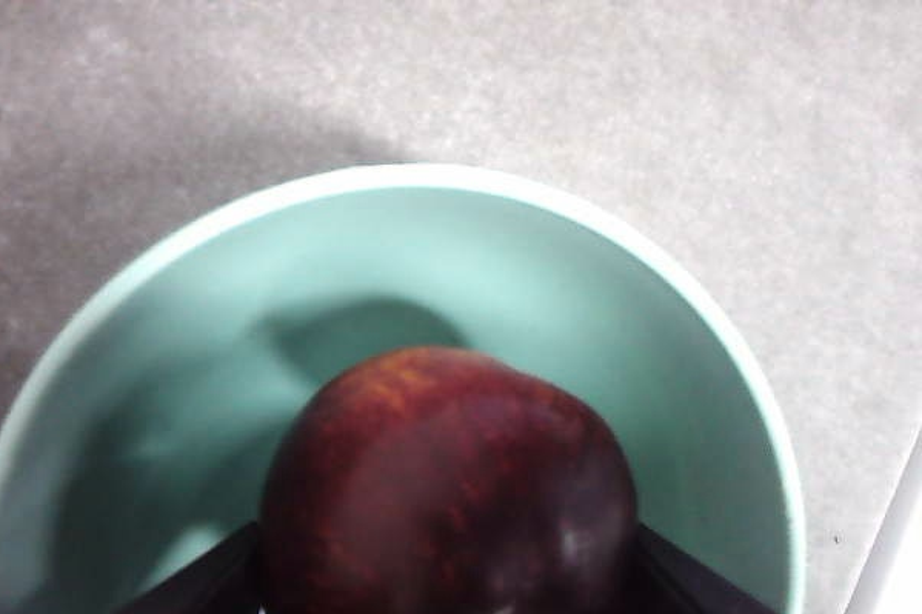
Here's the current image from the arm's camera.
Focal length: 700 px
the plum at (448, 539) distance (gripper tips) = 36 mm.
